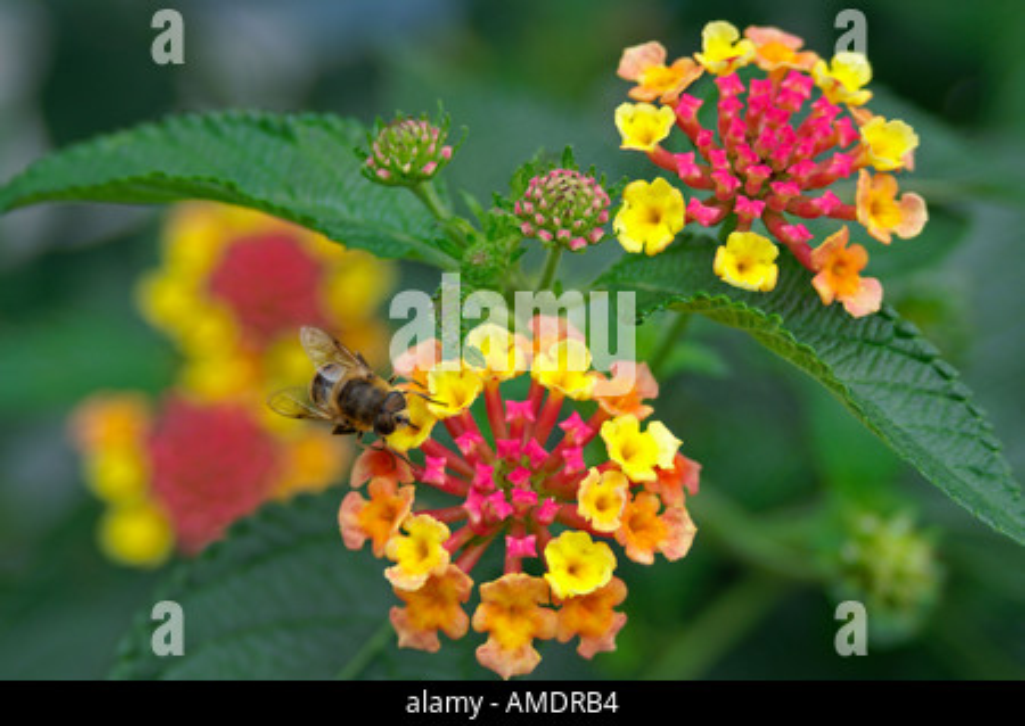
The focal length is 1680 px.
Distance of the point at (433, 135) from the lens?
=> 15.9 cm
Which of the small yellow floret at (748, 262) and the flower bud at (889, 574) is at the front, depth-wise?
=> the small yellow floret
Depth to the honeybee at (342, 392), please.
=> 16.9 cm
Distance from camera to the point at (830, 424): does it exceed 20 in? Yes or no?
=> no
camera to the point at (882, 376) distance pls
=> 15.3 cm
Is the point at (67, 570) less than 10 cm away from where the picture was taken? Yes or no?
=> no
